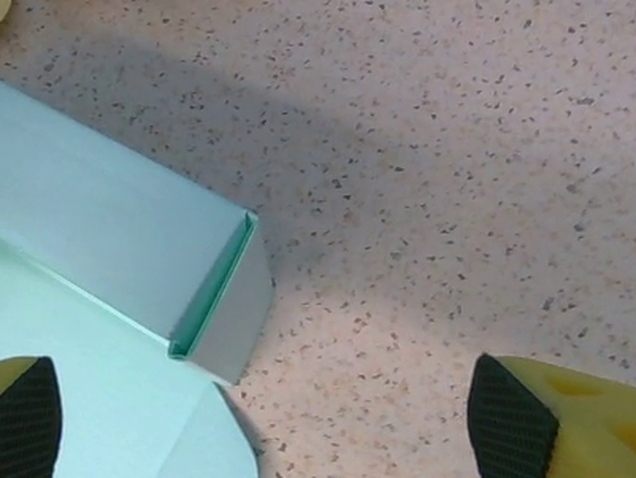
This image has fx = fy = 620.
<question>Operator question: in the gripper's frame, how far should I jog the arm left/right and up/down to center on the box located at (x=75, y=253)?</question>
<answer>To line the gripper up with the box located at (x=75, y=253) in its own frame, it should move 2.0 inches left and 1.0 inches down.</answer>
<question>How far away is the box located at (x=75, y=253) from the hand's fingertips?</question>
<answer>Distance from the claw tips to the box located at (x=75, y=253) is estimated at 3.5 inches.</answer>
